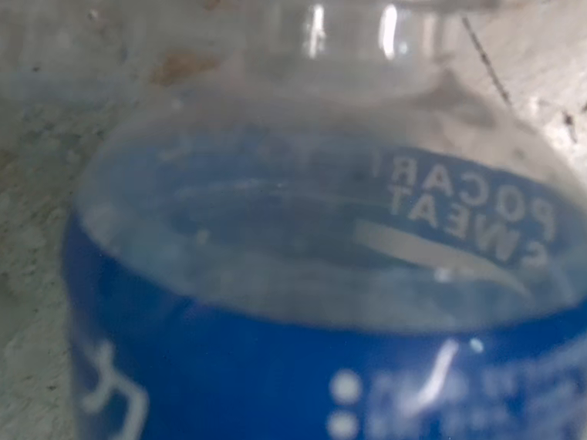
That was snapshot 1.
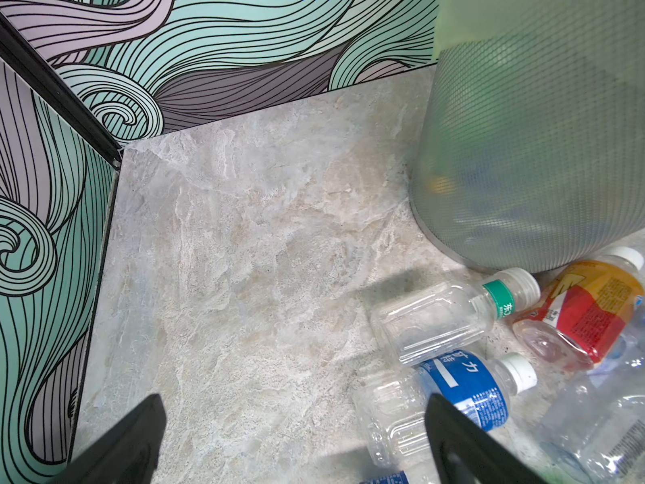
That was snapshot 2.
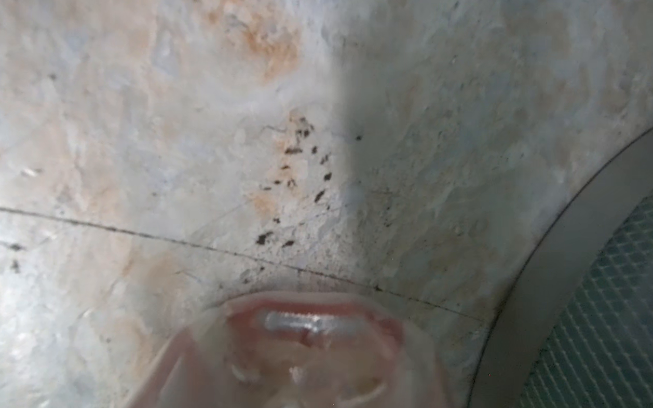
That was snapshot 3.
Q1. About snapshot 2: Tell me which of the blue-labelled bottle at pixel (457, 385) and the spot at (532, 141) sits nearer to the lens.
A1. spot at (532, 141)

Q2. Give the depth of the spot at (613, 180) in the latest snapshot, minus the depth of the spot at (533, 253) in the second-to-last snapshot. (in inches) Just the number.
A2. -6.5

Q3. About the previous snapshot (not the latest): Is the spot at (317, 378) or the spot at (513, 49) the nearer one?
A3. spot at (513, 49)

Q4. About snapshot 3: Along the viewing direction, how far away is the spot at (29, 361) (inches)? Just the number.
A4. 2.9

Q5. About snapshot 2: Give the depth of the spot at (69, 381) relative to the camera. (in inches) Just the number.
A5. 13.3

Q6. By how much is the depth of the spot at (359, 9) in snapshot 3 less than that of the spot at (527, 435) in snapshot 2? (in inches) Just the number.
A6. 7.4

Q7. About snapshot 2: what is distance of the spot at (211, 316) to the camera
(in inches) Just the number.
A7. 13.2

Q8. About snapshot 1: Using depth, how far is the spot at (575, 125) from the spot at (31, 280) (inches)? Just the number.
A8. 4.5

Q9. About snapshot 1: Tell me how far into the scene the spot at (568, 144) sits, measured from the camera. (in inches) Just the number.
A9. 3.7

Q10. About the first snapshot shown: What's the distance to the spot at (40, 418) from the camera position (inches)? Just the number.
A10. 5.1

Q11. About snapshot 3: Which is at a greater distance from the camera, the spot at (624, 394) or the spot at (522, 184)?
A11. spot at (522, 184)

